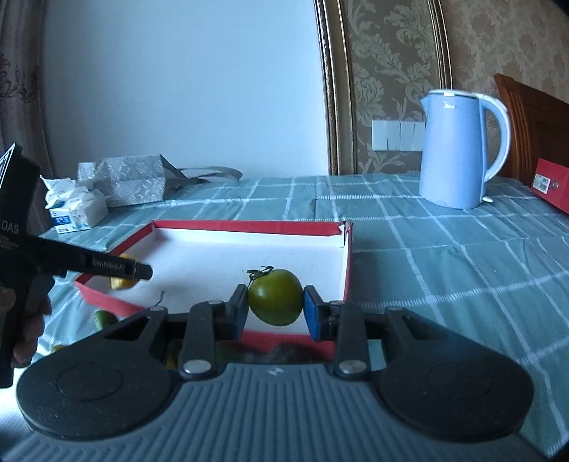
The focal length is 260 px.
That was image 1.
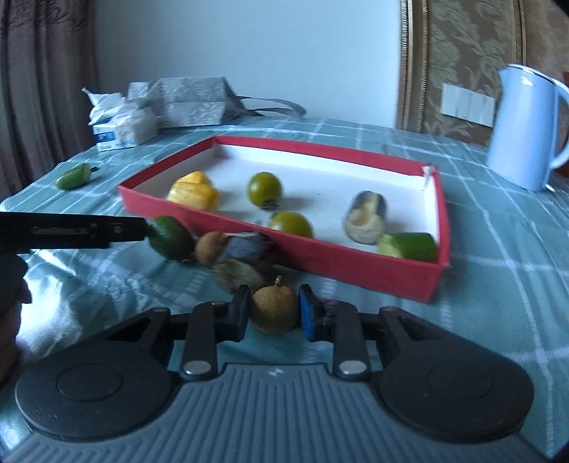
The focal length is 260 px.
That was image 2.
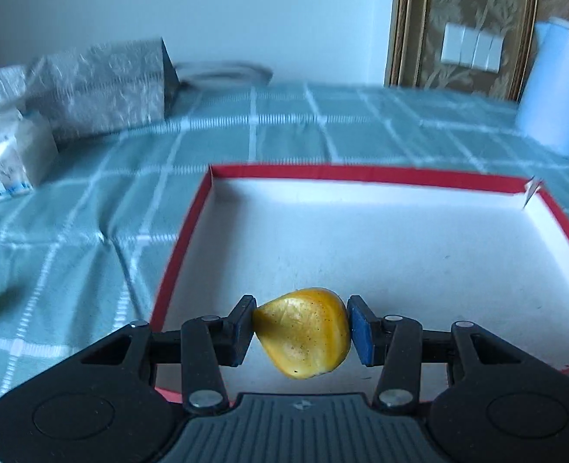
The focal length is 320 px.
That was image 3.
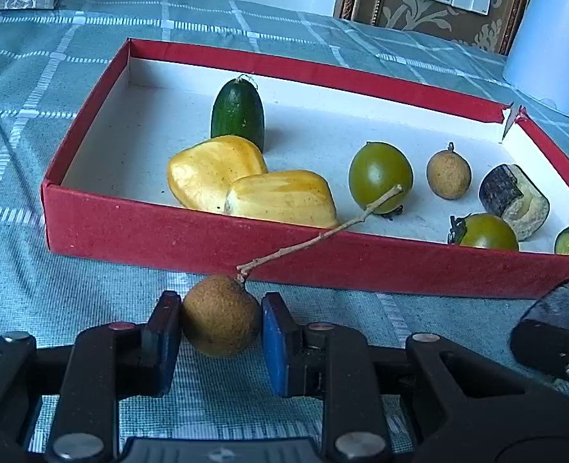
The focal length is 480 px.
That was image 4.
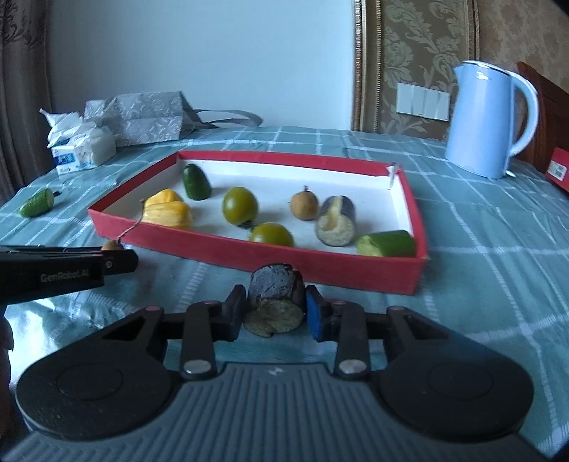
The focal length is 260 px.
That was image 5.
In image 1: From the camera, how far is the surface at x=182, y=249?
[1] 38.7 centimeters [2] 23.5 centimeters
1

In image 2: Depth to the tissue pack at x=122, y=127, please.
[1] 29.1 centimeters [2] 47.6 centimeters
2

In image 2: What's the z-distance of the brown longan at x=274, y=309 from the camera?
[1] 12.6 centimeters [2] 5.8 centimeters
1

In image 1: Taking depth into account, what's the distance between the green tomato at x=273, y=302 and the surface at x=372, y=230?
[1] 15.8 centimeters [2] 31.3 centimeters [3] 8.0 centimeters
2

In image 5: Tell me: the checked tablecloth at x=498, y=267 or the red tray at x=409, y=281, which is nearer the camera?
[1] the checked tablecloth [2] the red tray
2

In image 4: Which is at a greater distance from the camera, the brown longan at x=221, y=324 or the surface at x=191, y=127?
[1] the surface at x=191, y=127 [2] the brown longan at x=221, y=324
1

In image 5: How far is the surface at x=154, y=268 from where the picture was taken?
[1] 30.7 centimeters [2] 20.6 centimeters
2

